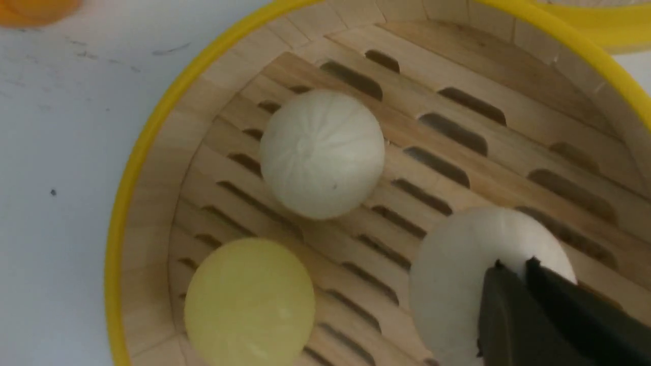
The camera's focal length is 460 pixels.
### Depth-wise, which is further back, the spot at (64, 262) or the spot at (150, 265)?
the spot at (64, 262)

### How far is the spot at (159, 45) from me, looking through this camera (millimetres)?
297 mm

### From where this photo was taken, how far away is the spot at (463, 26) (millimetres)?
194 mm

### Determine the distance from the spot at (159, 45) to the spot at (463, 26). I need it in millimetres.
197 mm

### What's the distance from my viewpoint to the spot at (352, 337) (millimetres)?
203 mm

